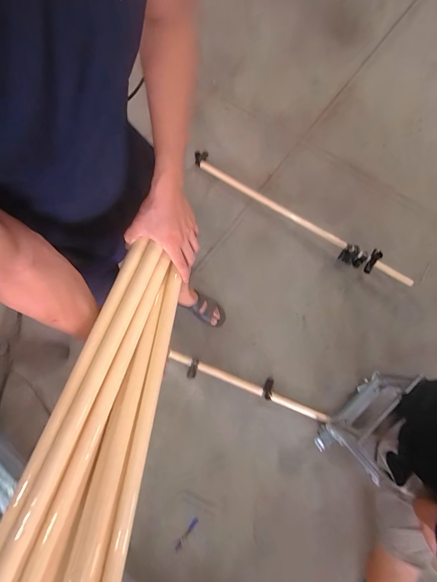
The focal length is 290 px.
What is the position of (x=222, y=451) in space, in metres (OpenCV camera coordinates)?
(0.018, 0.666, 1.183)

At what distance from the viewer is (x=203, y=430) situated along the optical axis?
119.9 cm

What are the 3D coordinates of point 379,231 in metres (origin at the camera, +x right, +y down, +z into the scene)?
(0.833, -0.308, 1.479)

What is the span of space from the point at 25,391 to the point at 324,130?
2.091 m

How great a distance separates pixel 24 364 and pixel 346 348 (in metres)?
1.366

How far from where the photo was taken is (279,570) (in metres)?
1.098

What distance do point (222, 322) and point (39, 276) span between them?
3.014ft

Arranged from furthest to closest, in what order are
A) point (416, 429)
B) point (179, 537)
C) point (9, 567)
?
point (179, 537) > point (416, 429) > point (9, 567)

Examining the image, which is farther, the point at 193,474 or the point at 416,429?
the point at 193,474

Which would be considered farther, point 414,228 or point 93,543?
point 414,228

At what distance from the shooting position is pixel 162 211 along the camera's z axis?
0.486 m

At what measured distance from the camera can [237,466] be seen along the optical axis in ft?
3.860

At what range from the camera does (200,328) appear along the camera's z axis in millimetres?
1290

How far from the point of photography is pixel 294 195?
5.088 feet

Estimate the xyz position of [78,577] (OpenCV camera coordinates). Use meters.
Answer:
(-0.201, 0.414, 0.413)

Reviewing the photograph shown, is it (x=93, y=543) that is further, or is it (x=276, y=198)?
(x=276, y=198)

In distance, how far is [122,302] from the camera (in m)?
0.495

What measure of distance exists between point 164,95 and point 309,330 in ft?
3.577

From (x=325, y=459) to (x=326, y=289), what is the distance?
710 mm

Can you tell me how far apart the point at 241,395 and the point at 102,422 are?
0.856 meters

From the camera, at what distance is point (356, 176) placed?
1.614 m

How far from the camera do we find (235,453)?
3.897 feet

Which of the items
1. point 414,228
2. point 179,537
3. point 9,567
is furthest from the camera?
point 414,228
